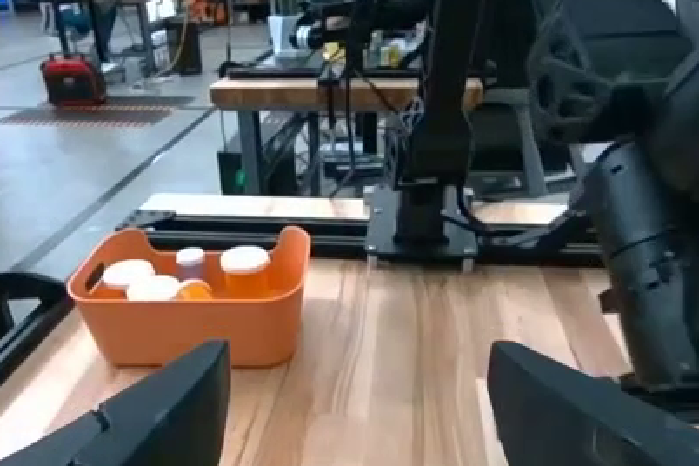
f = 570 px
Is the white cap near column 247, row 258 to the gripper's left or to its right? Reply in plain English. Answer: Aligning the TCP with the white cap near column 247, row 258 requires a shift to the left.
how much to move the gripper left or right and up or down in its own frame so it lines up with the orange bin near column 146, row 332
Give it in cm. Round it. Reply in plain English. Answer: The in-plane displacement from the gripper axis to the orange bin near column 146, row 332 amounts to 15 centimetres to the left and 15 centimetres down.
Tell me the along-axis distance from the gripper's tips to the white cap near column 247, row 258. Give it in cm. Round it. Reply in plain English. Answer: Along the tool axis, the white cap near column 247, row 258 sits beyond the tool tip by 41 centimetres.
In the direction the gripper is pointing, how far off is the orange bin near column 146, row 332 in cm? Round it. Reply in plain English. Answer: Ignoring sideways offset, the orange bin is ahead of the fingertips along the approach axis by 33 centimetres.
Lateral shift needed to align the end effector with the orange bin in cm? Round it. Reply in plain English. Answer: The left/right gap between the gripper fingers and the orange bin measures 15 centimetres to the left.
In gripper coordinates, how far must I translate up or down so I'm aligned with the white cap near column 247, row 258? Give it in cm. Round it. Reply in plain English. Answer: The up/down move of the end effector in its own frame that lines it up with the white cap near column 247, row 258 is 11 centimetres down.
